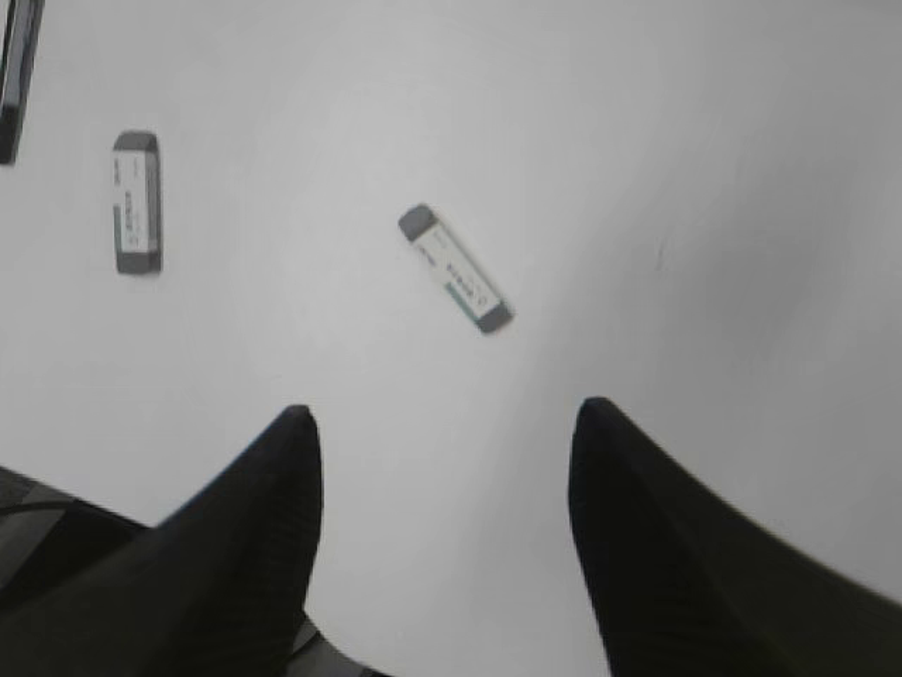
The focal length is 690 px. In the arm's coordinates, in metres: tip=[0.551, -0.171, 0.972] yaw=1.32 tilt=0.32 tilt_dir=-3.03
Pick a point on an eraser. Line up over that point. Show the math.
Eraser: pixel (453, 267)
Spot straight below the gripper: (487, 319)
Offset right in the image ≈ -0.015 m
Offset up in the image ≈ 0.022 m
Image right, in the arm's axes = (cos(yaw), sin(yaw)) = (cos(1.32), sin(1.32)) = (0.248, 0.969)
Image up, in the arm's axes = (-sin(yaw), cos(yaw)) = (-0.969, 0.248)
Move = offset right · image right + offset up · image up = -0.015 · (0.248, 0.969) + 0.022 · (-0.969, 0.248) = (-0.025, -0.009) m
Goal = tip + move = (0.551, -0.171) + (-0.025, -0.009) = (0.526, -0.180) m
Length of the move = √((-0.025)² + (-0.009)²) = 0.027 m
Lined up before moving (within 0.02 m)? 0.027 ≥ 0.02, so no
